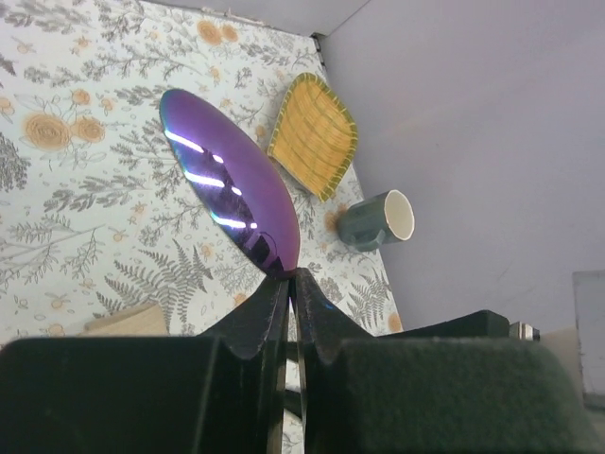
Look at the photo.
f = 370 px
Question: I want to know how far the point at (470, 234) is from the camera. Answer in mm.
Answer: It's about 649 millimetres away.

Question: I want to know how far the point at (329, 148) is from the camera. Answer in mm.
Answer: It's about 666 millimetres away.

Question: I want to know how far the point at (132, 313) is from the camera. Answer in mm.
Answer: It's about 375 millimetres away.

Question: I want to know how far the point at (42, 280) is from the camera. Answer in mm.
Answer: It's about 349 millimetres away.

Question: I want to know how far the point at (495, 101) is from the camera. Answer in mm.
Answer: It's about 582 millimetres away.

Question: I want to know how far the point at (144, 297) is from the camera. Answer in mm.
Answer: It's about 409 millimetres away.

